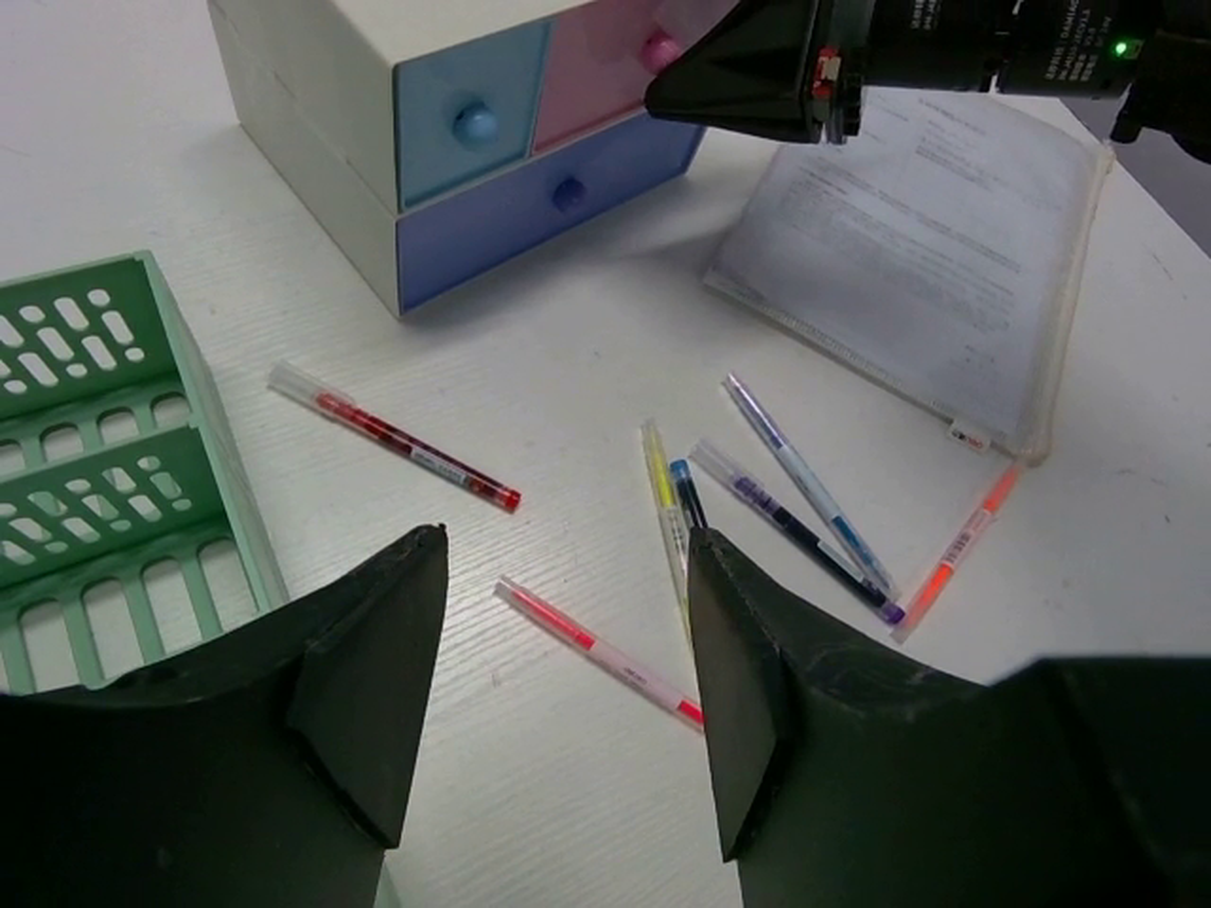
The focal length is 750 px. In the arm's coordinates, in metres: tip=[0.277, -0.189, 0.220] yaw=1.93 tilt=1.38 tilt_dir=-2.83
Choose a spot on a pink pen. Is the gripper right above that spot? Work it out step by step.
Pink pen: at (519, 596)
Where the gripper would land: (474, 715)
Error right in the picture ≈ 0.016 m
Error up in the picture ≈ 0.054 m
Picture right, in the arm's axes = (cos(yaw), sin(yaw)) = (cos(1.93), sin(1.93)) = (-0.352, 0.936)
Picture up, in the arm's axes = (-sin(yaw), cos(yaw)) = (-0.936, -0.352)
Move = error right × picture right + error up × picture up = 0.016 × (-0.352, 0.936) + 0.054 × (-0.936, -0.352) = (-0.056, -0.004) m
New position = tip + move = (0.277, -0.189) + (-0.056, -0.004) = (0.221, -0.193) m
Length of the move = √((-0.056)² + (-0.004)²) = 0.056 m
Lined up (within 0.02 m)? 0.056 ≥ 0.02, so no
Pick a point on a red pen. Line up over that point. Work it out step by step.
Red pen: at (288, 379)
Where the gripper would land: (474, 715)
Error right in the picture ≈ -0.106 m
Error up in the picture ≈ 0.155 m
Picture right, in the arm's axes = (cos(yaw), sin(yaw)) = (cos(1.93), sin(1.93)) = (-0.352, 0.936)
Picture up, in the arm's axes = (-sin(yaw), cos(yaw)) = (-0.936, -0.352)
Move = error right × picture right + error up × picture up = -0.106 × (-0.352, 0.936) + 0.155 × (-0.936, -0.352) = (-0.108, -0.154) m
New position = tip + move = (0.277, -0.189) + (-0.108, -0.154) = (0.169, -0.343) m
Length of the move = √((-0.108)² + (-0.154)²) = 0.188 m
Lined up to begin with (within 0.02 m)? 0.188 ≥ 0.02, so no
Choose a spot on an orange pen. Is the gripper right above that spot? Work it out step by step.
Orange pen: at (994, 500)
Where the gripper would land: (474, 715)
Error right in the picture ≈ 0.293 m
Error up in the picture ≈ 0.130 m
Picture right, in the arm's axes = (cos(yaw), sin(yaw)) = (cos(1.93), sin(1.93)) = (-0.352, 0.936)
Picture up, in the arm's axes = (-sin(yaw), cos(yaw)) = (-0.936, -0.352)
Move = error right × picture right + error up × picture up = 0.293 × (-0.352, 0.936) + 0.130 × (-0.936, -0.352) = (-0.225, 0.228) m
New position = tip + move = (0.277, -0.189) + (-0.225, 0.228) = (0.052, 0.039) m
Length of the move = √((-0.225)² + 0.228²) = 0.320 m
Lined up (within 0.02 m)? 0.320 ≥ 0.02, so no
